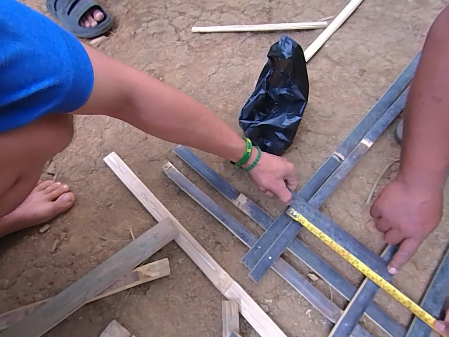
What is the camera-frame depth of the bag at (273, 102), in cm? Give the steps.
Opposite edges: (301, 46), (255, 146)
True size across the line of sight ≈ 21.2 cm
Apparent size = sqrt((301 - 255)^2 + (146 - 46)^2) = 110 px
Focal length ≈ 250 px
Depth = focal length * true size / apparent size = 250 * 21.2 / 110 = 48.2 cm
